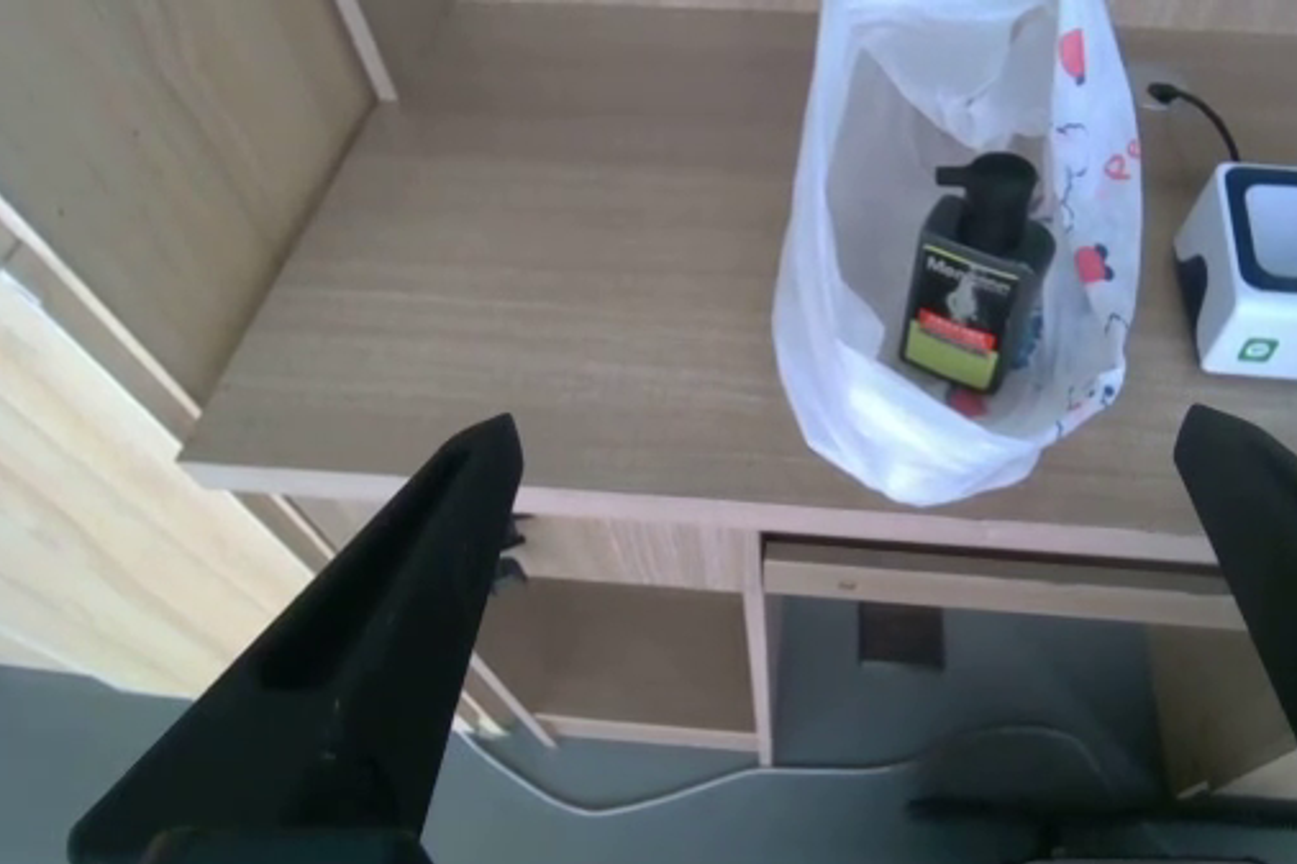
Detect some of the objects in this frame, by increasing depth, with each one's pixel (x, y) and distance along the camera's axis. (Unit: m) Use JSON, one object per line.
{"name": "black pump bottle", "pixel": [980, 265], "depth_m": 0.409}
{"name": "white plastic bag", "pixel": [900, 91], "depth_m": 0.578}

